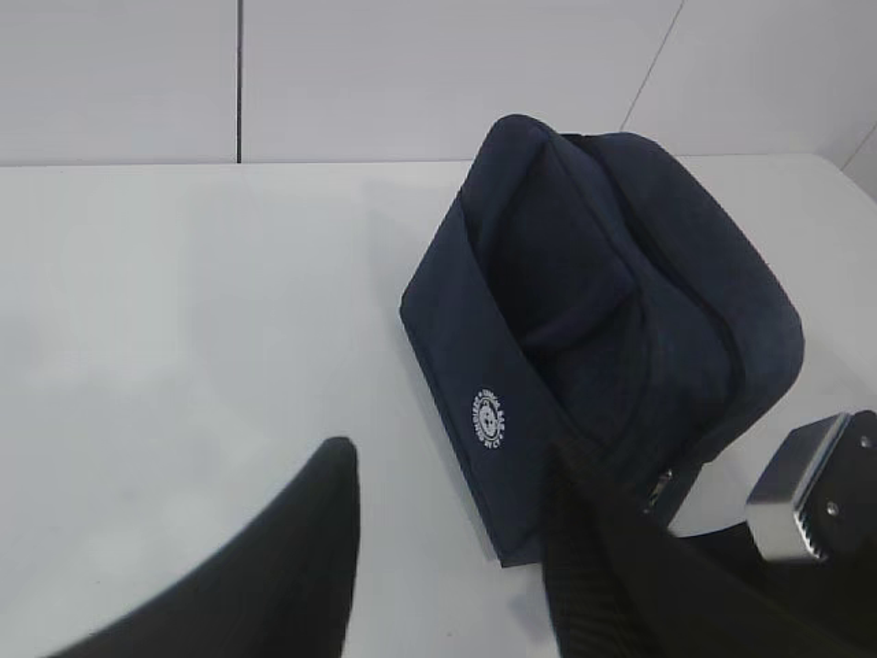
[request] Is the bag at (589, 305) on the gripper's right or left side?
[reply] With the gripper as reference, the bag at (589, 305) sits to the right.
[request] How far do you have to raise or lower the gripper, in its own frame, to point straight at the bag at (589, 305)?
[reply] The up/down move of the end effector in its own frame that lines it up with the bag at (589, 305) is 45 mm down.
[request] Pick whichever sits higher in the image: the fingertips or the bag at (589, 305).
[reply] The bag at (589, 305) is higher in the image.
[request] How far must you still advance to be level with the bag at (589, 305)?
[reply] The bag at (589, 305) lies ahead of the gripper tips, along the gripper axis, by 210 mm.
